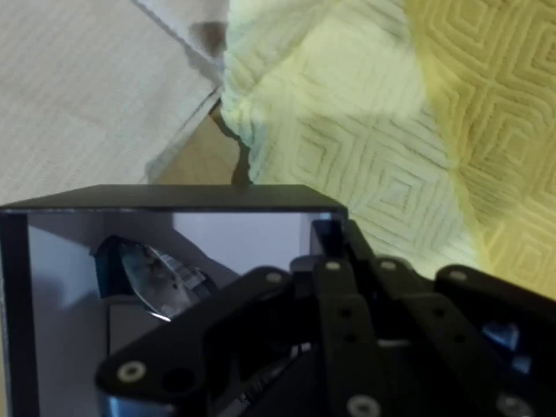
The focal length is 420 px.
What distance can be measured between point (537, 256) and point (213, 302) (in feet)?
1.24

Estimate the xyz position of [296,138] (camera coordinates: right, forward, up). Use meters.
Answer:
(0.013, 0.314, 0.052)

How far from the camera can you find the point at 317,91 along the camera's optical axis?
1.022 feet

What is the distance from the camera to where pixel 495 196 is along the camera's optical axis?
0.36 m

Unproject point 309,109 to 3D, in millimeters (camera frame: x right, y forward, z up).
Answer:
(23, 313, 72)

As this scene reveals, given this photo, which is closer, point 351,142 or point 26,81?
point 26,81

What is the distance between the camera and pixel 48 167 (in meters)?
0.27

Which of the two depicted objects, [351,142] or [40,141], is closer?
[40,141]

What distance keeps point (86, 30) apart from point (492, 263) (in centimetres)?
36.3

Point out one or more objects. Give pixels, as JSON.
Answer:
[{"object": "box", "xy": [167, 197]}, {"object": "small shiny packet", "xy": [164, 278]}]

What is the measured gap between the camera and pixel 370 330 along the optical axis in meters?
0.09

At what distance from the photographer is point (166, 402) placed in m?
0.08

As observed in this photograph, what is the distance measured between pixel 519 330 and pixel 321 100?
0.771 feet

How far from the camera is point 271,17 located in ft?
0.94

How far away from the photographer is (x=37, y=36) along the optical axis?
0.842 feet

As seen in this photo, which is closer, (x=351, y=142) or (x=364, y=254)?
(x=364, y=254)

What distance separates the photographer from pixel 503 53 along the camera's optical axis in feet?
1.13

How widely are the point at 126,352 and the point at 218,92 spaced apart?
0.762 ft
